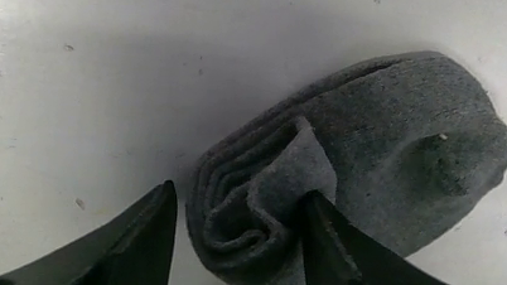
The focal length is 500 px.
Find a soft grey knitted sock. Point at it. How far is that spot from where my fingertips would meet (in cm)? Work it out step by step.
Where the fingertips would meet: at (238, 198), depth: about 14.9 cm
Soft grey knitted sock: at (401, 139), depth: about 15.4 cm
Ahead = object depth - fingertip depth = 15.4 - 14.9 = 0.5 cm
Right of the fingertips: about 5.1 cm
Down from the fingertips: about -1.8 cm
Total distance = sqrt(ahead^2 + right^2 + down^2) = sqrt(0.5^2 + 5.1^2 + (-1.8)^2) = 5.4 cm
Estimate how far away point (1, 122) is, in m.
0.130
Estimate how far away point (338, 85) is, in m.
0.150
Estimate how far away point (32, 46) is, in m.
0.121
